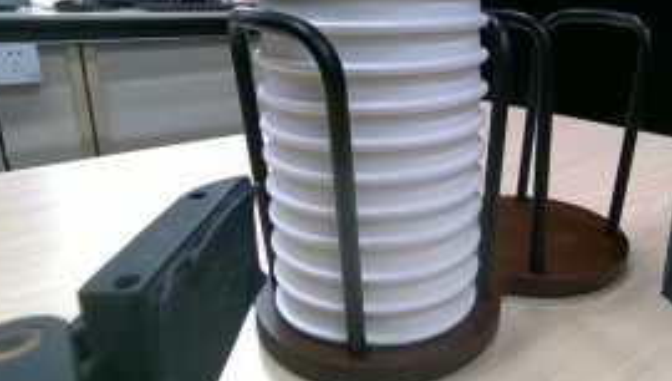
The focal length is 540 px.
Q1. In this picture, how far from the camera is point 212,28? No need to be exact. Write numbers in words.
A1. fifty-two inches

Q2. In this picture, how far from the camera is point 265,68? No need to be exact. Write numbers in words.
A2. eight inches

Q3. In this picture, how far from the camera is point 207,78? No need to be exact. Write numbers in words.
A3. sixty-one inches

